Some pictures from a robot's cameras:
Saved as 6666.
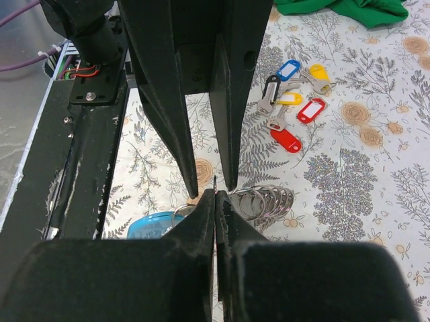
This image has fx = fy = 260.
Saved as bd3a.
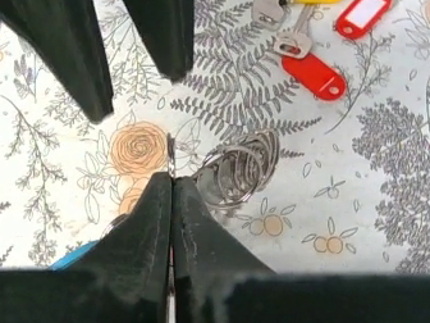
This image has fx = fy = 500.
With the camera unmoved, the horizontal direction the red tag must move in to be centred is left.
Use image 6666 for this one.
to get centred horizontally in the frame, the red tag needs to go left.
